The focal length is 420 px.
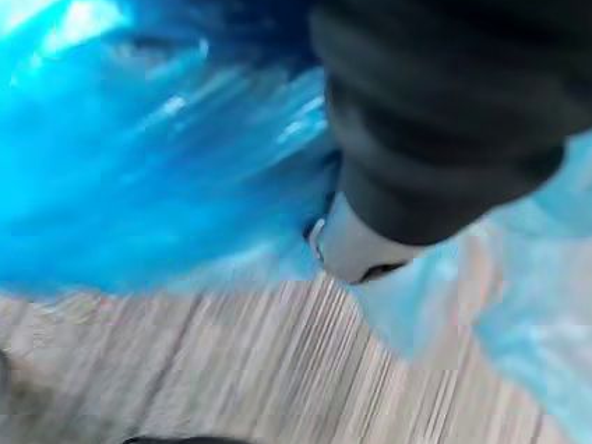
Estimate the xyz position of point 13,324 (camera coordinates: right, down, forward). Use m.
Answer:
(-0.312, 0.113, 0.460)

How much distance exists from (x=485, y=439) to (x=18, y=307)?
2.286 ft

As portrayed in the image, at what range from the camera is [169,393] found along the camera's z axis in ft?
1.672

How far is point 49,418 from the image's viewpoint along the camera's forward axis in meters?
0.462

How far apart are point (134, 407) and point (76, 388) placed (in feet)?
0.225

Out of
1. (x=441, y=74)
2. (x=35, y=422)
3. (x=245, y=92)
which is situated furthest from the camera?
(x=35, y=422)

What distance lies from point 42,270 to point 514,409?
0.801m

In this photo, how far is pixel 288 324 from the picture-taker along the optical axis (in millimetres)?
577

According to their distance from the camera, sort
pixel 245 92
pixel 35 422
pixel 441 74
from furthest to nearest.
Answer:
pixel 35 422
pixel 245 92
pixel 441 74

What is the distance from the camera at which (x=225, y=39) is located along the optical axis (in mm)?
70

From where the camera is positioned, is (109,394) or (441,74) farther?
(109,394)

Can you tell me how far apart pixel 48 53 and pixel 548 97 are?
0.076m

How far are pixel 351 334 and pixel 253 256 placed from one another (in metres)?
0.532

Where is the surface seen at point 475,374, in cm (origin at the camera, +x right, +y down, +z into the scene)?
(29.0, 24.8, 68.7)

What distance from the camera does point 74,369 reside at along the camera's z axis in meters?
0.476

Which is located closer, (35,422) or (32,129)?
(32,129)

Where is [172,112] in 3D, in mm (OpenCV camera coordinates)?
(-22, -19, 75)

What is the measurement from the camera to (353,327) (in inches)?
24.21

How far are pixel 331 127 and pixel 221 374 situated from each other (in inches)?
20.33

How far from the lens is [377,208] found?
0.270 feet

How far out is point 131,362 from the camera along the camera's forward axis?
1.634ft

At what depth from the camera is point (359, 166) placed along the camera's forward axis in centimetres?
7.5
